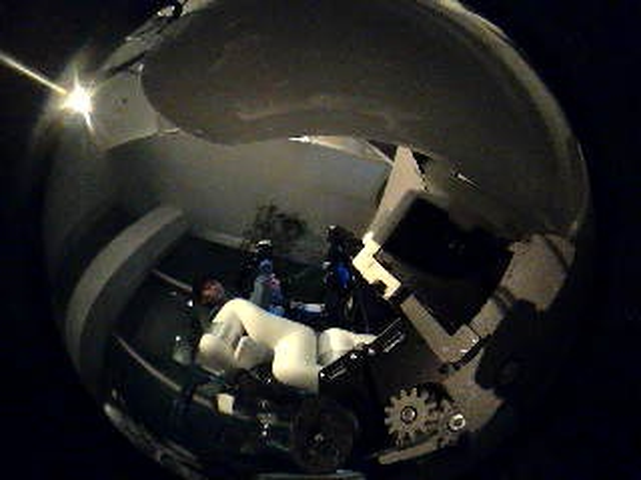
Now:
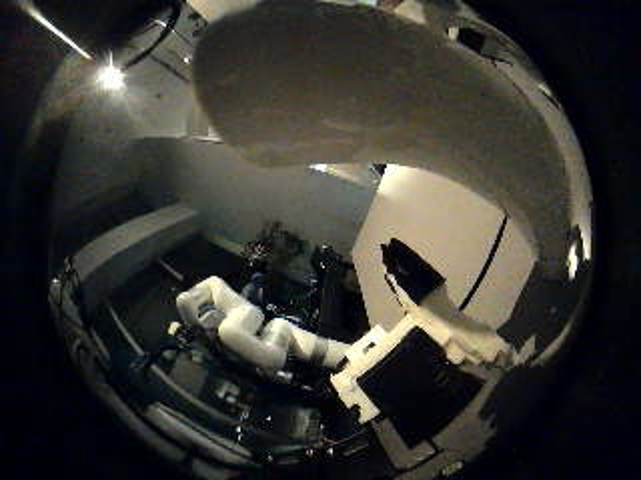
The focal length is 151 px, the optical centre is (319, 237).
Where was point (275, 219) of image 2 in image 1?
[269, 203]
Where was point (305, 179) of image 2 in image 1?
[297, 159]
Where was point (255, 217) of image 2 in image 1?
[247, 204]
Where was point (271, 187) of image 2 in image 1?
[260, 169]
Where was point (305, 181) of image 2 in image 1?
[298, 161]
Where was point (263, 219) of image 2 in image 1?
[256, 205]
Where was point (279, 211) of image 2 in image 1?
[272, 194]
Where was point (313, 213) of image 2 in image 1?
[310, 191]
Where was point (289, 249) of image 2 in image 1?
[288, 231]
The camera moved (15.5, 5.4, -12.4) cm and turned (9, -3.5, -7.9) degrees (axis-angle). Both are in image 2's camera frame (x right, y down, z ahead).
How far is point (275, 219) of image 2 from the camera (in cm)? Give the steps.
Match in image 1: (269, 203)
Lens distortion: small
Corrected for the turn = (269, 203) rotated by (-9, 3.5, 7.9) degrees = (283, 222)
Shift in x = 283 − 275 = 8 px, too small to triangulate
Estimated depth ≈ 238.1 cm
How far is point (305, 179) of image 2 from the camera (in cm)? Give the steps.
Match in image 1: (297, 159)
Lens distortion: too large to triangulate
Estimated depth ≈ 198.1 cm
